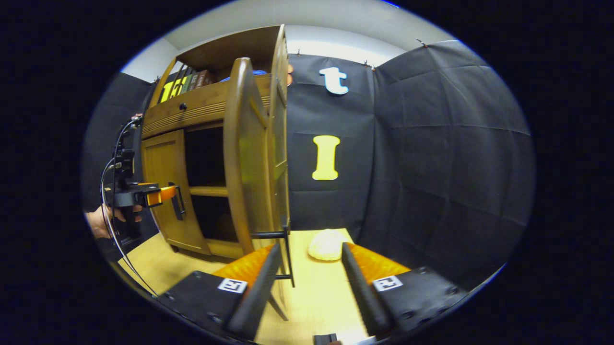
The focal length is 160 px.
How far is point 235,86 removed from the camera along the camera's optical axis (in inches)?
3.70

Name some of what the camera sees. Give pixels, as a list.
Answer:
- light wooden tabletop [316,297]

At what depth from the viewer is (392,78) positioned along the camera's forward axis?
2.327ft

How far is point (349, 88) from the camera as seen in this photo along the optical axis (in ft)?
2.968

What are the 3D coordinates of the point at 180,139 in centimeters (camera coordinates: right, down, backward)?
(-39.2, -12.8, -33.9)

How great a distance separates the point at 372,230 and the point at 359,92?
3.737 ft

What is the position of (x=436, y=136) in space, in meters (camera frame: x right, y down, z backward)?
(0.598, -0.211, -0.507)

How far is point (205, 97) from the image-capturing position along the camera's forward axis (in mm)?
314

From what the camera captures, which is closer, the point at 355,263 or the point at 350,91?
the point at 355,263

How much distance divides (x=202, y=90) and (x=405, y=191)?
1.031 m

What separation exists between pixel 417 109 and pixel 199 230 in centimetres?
116.6

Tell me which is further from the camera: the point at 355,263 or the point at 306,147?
the point at 306,147

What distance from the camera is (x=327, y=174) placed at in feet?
3.260

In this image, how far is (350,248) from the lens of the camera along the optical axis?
121 mm

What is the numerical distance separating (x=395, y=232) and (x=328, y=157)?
684 mm

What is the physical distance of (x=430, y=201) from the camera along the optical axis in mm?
557

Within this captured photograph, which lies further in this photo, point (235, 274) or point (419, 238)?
point (419, 238)

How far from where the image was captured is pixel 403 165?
75.0 centimetres
